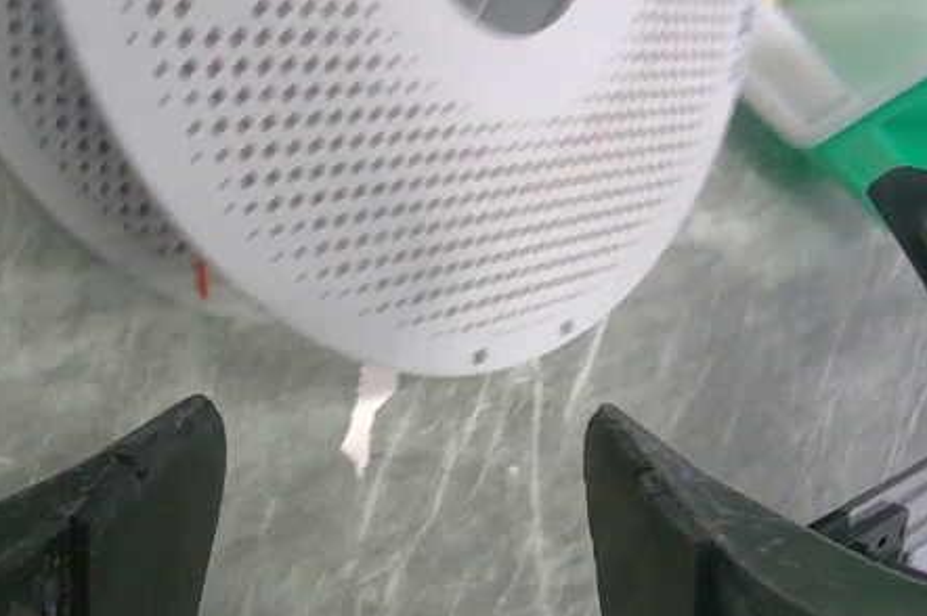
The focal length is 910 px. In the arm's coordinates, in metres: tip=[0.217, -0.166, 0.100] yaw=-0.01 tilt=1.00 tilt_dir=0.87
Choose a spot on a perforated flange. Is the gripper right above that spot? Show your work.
Perforated flange: at (426, 172)
Going straight down, the gripper lands at: (143, 326)
Offset right in the image ≈ 0.027 m
Offset up in the image ≈ 0.038 m
Image right, in the arm's axes = (cos(yaw), sin(yaw)) = (cos(-0.01), sin(-0.01)) = (1.000, -0.010)
Image up, in the arm's axes = (-sin(yaw), cos(yaw)) = (0.010, 1.000)
Move = offset right · image right + offset up · image up = 0.027 · (1.000, -0.010) + 0.038 · (0.010, 1.000) = (0.027, 0.038) m
Target = tip + move = (0.217, -0.166) + (0.027, 0.038) = (0.244, -0.128) m
Length of the move = √(0.027² + 0.038²) = 0.047 m
Lined up (within 0.02 m)? 0.047 ≥ 0.02, so no
